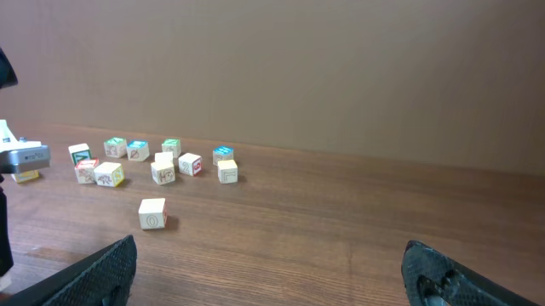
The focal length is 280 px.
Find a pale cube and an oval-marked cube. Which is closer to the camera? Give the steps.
Pale cube: at (152, 212), depth ≈ 35.9 cm
Oval-marked cube: at (108, 174), depth ≈ 44.6 cm
Compare the depths: 35.9 < 44.6
Answer: pale cube
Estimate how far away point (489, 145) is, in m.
0.574
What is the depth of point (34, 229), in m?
0.357
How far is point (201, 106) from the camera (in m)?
0.632
